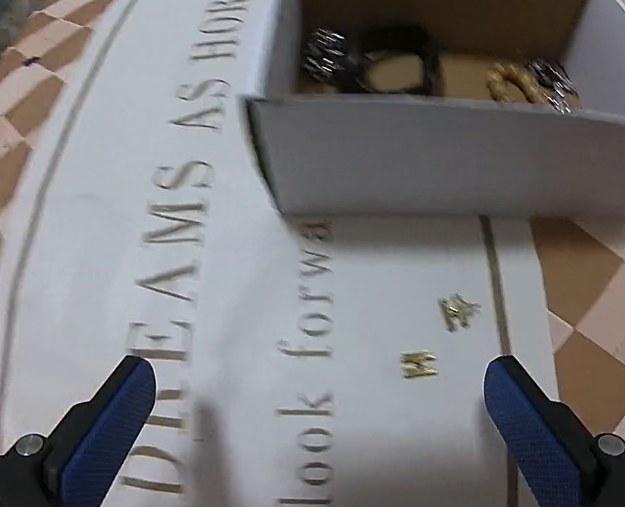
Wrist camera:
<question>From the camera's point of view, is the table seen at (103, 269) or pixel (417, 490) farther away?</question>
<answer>The table seen at (103, 269).</answer>
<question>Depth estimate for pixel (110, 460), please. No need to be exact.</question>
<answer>8 centimeters.</answer>
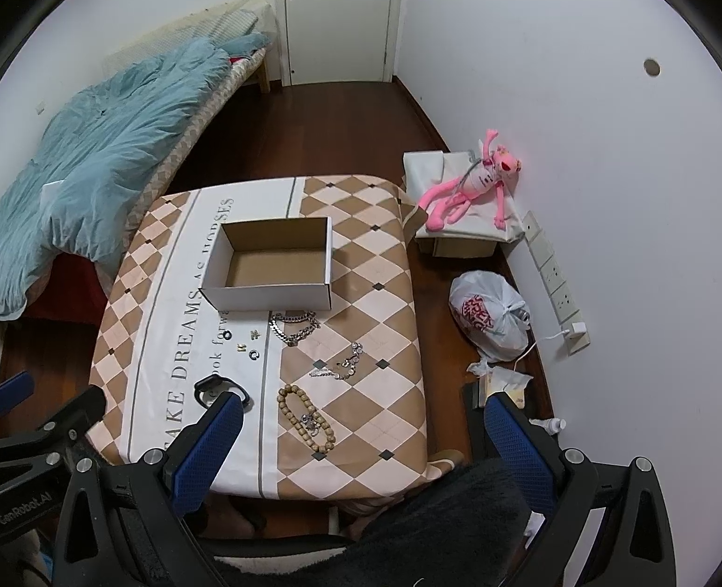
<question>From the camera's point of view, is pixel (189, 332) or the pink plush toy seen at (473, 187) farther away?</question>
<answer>The pink plush toy seen at (473, 187).</answer>
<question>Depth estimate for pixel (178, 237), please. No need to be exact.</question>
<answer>48 centimeters.</answer>
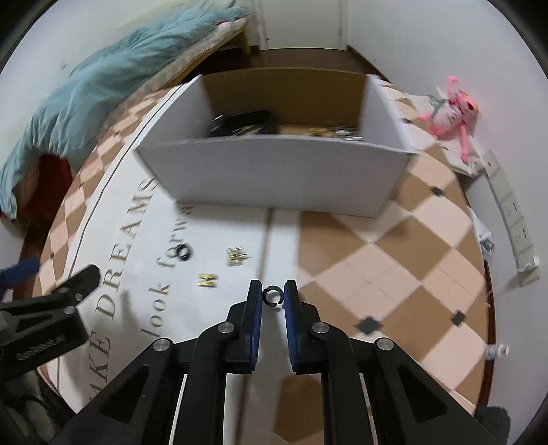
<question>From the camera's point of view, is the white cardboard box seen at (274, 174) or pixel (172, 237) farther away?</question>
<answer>Pixel (172, 237).</answer>
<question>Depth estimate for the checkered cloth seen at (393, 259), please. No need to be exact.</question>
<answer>14 centimeters.</answer>
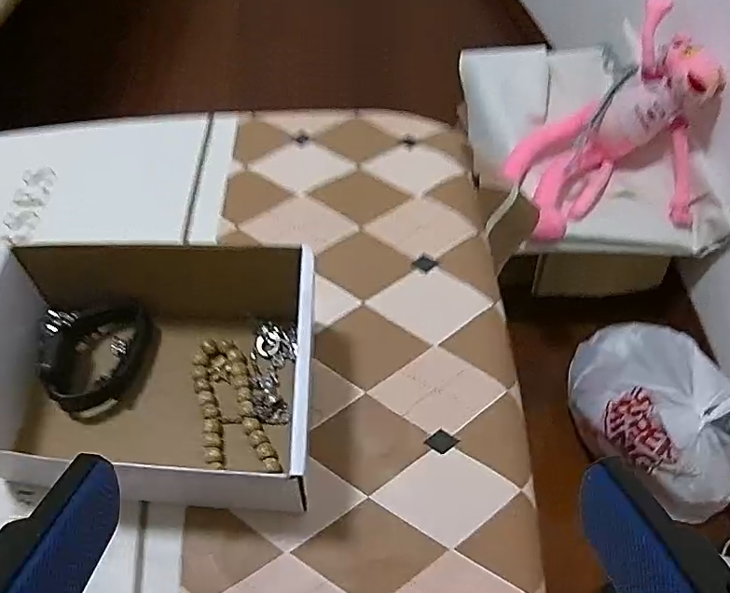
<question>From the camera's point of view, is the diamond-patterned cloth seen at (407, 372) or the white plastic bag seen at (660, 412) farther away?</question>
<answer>The white plastic bag.</answer>
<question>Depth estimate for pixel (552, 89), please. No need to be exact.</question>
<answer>90 centimeters.</answer>
